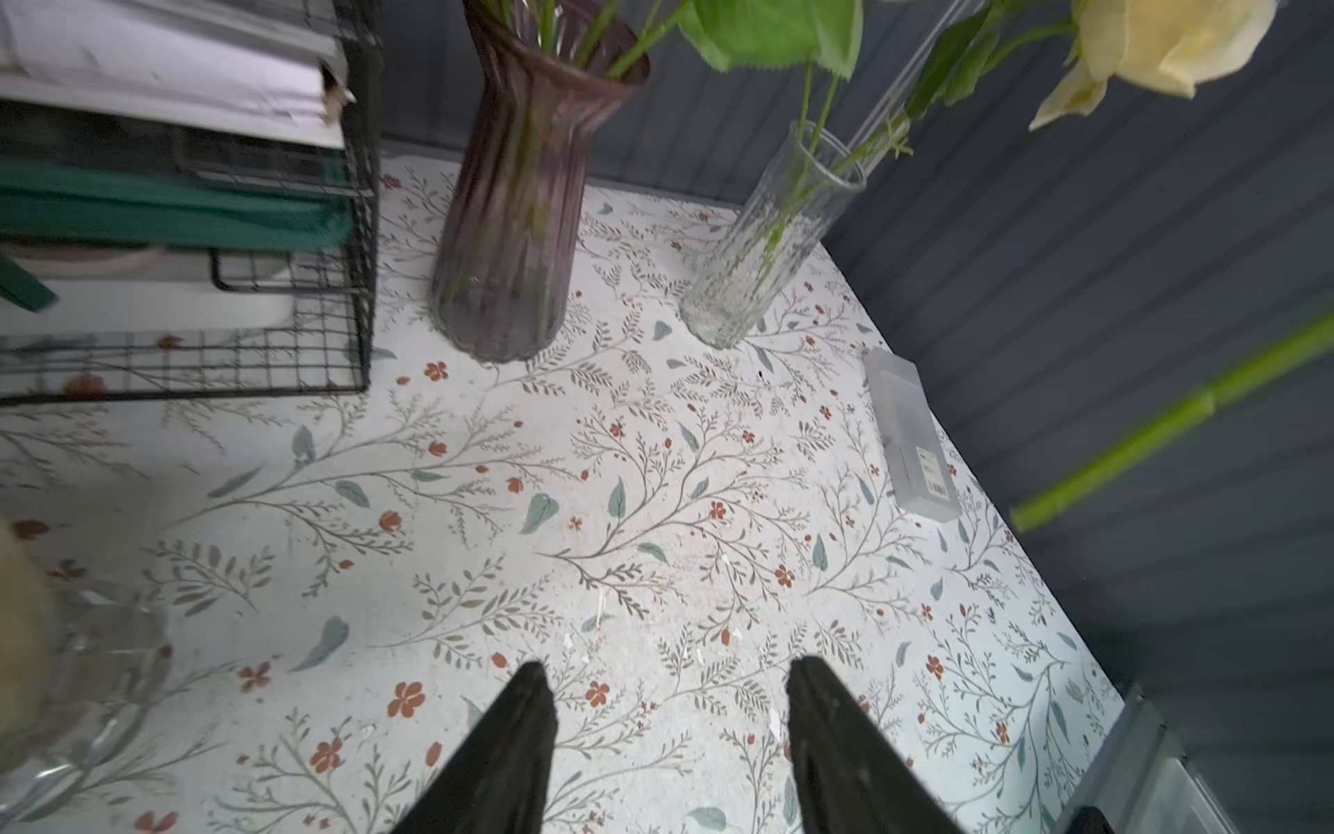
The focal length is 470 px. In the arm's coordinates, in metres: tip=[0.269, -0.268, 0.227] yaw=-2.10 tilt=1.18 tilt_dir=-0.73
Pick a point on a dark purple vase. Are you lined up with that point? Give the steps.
Dark purple vase: pixel (511, 227)
Where the gripper would land if it went straight down: (497, 759)
Gap right in the image ~ -0.062 m, after correcting for the viewing angle (in raw pixels, the point is right of the landing spot)
Gap up in the image ~ 0.243 m
Image right, in the arm's axes = (cos(yaw), sin(yaw)) = (cos(-2.10), sin(-2.10)) = (-0.505, -0.863)
Image up, in the arm's axes = (-sin(yaw), cos(yaw)) = (0.863, -0.505)
Move = gap right * image right + gap up * image up = -0.062 * (-0.505, -0.863) + 0.243 * (0.863, -0.505) = (0.241, -0.069) m
Target = tip + move = (0.269, -0.268) + (0.241, -0.069) = (0.510, -0.337) m
Length of the move = sqrt(0.241**2 + (-0.069)**2) = 0.251 m
Lined up (within 0.02 m)? 0.251 >= 0.02, so no
